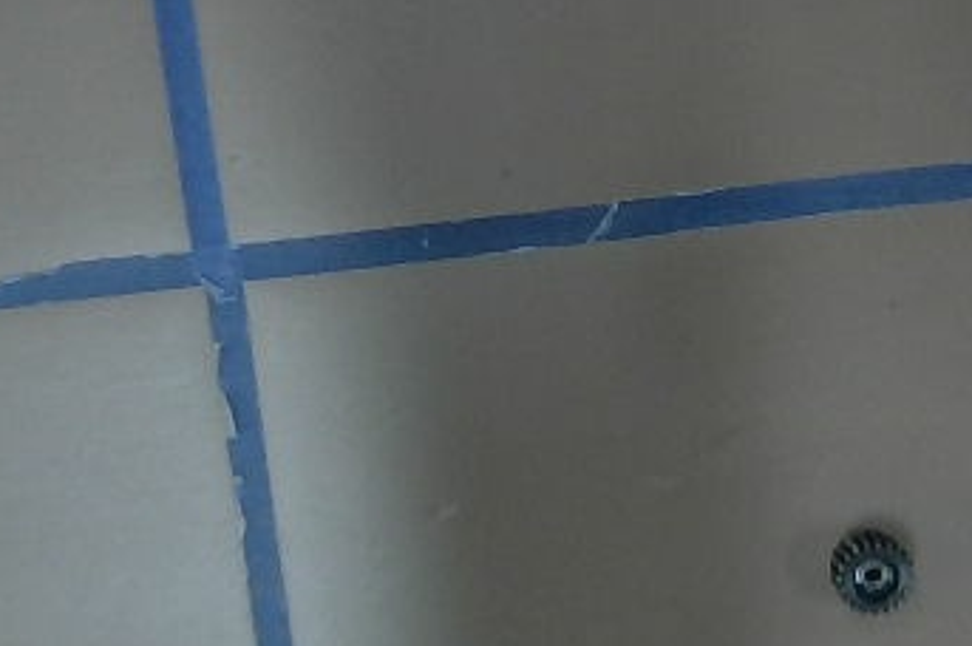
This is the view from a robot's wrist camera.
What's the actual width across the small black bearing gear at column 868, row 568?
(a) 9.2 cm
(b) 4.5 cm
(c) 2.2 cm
c
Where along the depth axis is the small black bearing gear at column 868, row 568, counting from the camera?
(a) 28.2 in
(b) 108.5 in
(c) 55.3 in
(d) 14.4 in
d
